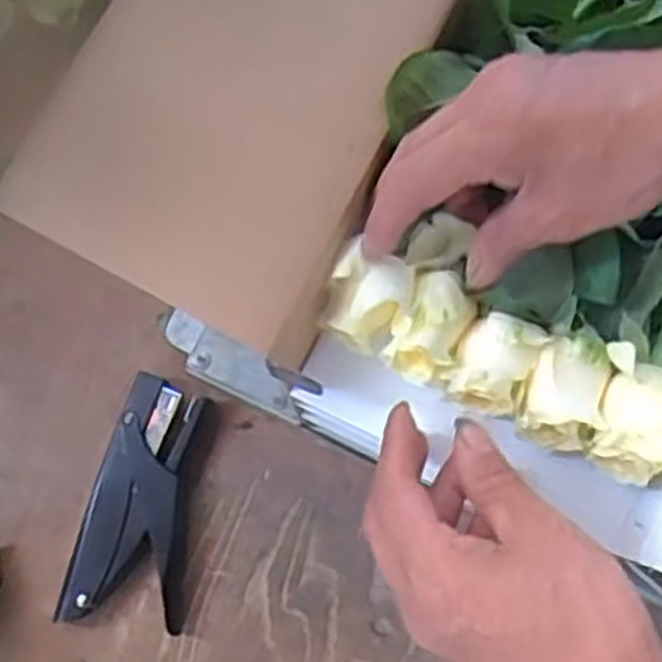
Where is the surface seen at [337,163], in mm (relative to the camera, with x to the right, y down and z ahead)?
(3, -77, 422)

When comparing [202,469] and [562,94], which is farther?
[202,469]

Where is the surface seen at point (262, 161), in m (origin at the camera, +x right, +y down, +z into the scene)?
(-0.034, -0.083, 0.444)

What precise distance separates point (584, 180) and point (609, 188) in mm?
11

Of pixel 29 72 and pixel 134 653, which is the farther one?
pixel 29 72

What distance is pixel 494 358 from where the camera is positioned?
398mm

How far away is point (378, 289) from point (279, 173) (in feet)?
0.26

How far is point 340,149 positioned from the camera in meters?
0.42

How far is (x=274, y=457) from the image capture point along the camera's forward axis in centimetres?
57.0

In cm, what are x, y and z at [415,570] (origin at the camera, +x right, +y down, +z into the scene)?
(3.2, 9.1, 34.4)

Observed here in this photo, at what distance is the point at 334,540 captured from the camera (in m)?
0.56

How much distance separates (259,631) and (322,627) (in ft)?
0.13

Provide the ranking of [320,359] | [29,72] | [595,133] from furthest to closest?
[29,72] → [320,359] → [595,133]

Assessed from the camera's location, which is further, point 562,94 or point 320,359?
point 320,359

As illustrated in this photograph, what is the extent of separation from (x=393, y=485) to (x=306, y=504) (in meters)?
0.20

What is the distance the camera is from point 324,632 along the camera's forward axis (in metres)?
0.54

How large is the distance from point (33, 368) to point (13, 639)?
0.17m

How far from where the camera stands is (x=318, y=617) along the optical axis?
0.55m

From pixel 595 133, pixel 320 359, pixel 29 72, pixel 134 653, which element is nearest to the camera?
pixel 595 133

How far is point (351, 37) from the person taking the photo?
1.404ft

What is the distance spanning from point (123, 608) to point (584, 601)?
323mm

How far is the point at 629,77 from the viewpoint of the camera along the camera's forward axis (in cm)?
35.1

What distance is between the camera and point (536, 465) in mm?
426
